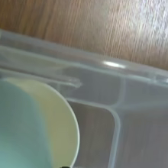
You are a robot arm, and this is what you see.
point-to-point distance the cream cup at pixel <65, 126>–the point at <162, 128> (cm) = 17.2
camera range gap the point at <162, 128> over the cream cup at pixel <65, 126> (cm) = 13.6
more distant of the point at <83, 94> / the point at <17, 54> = point at <83, 94>
